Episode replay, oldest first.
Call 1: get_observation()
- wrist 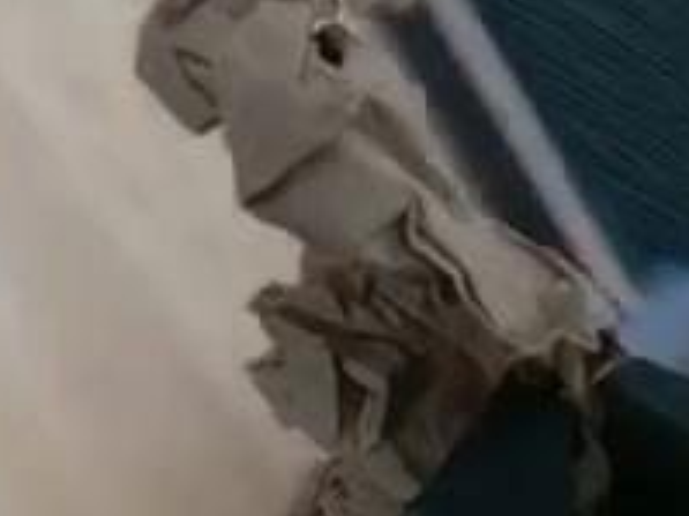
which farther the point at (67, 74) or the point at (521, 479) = the point at (67, 74)
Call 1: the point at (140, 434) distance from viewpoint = 41.1 cm
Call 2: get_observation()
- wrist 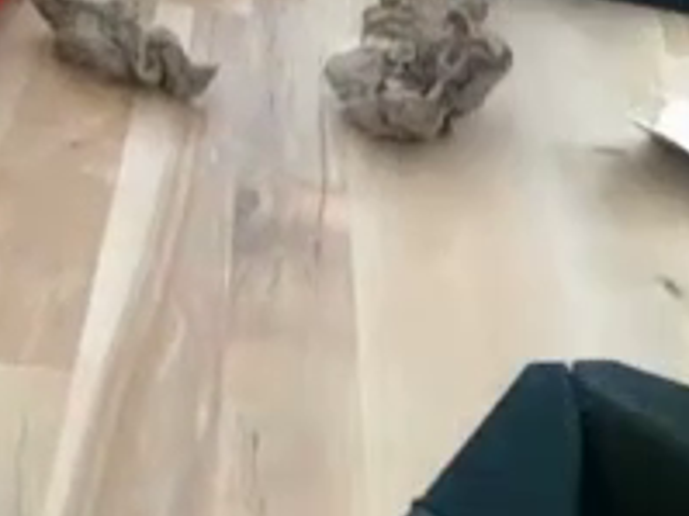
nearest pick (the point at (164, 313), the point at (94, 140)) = the point at (164, 313)
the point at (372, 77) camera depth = 48.6 cm
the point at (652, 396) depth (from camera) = 9.1 cm
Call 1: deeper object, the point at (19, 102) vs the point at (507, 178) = the point at (507, 178)
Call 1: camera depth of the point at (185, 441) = 41.7 cm
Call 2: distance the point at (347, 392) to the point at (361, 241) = 8.1 cm
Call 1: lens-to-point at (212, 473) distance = 42.0 cm
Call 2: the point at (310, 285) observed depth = 40.2 cm
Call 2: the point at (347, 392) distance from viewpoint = 36.4 cm
